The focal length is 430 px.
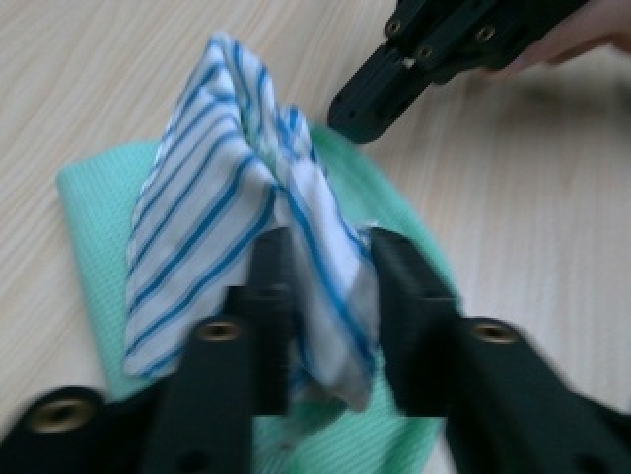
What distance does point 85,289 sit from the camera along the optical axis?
0.168 meters

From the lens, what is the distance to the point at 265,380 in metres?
0.077

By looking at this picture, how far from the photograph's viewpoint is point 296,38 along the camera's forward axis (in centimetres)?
27.5

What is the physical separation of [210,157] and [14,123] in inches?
5.94

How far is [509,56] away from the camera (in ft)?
0.549

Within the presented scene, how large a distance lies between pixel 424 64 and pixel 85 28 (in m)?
0.219

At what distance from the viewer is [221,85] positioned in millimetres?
148

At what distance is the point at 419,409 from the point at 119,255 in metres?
0.139

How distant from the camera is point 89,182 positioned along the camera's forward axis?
18.7cm

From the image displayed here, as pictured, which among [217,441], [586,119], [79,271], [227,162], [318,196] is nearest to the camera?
[217,441]

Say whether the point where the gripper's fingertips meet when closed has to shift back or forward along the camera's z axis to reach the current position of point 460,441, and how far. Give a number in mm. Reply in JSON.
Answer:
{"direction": "back", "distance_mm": 43}

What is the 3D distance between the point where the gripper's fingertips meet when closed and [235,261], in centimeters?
3.2

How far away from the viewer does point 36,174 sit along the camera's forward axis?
7.84 inches

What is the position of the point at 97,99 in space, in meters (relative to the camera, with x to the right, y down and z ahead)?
(-0.121, -0.076, 0.230)

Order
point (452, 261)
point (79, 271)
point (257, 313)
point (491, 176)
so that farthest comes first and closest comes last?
point (491, 176)
point (452, 261)
point (79, 271)
point (257, 313)

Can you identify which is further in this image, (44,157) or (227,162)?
(44,157)

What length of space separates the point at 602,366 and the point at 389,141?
14.0 centimetres

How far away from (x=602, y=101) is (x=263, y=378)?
0.285 m

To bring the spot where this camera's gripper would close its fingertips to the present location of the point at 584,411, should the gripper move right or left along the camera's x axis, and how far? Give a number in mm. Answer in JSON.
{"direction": "right", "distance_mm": 30}

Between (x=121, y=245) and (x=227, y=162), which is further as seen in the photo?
(x=121, y=245)

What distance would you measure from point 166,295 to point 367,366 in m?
0.088

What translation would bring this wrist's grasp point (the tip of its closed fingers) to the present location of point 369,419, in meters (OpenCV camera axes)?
(0.016, 0.059, 0.042)

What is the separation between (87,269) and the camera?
0.170 metres

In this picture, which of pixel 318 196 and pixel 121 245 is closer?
pixel 318 196

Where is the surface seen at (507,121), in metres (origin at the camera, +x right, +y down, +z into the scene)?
(0.109, -0.066, 0.250)

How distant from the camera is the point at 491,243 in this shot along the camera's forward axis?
8.04 inches

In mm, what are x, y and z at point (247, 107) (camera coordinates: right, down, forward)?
(-24, -45, 149)
